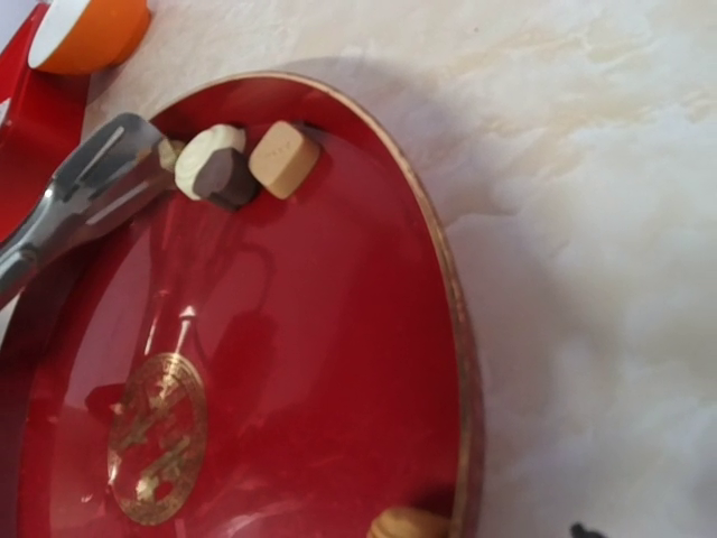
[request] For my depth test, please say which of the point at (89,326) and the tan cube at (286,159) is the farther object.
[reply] The point at (89,326) is the farther one.
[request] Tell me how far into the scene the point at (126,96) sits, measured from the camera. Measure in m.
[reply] About 0.374 m.
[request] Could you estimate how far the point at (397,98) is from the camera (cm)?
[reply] About 20.3 cm.
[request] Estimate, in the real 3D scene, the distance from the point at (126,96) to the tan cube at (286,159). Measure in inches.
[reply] Roughly 8.9 in in a straight line.
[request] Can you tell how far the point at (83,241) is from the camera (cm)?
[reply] The point at (83,241) sits about 25.5 cm away.
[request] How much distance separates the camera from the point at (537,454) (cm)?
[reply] 13.1 cm from the camera.
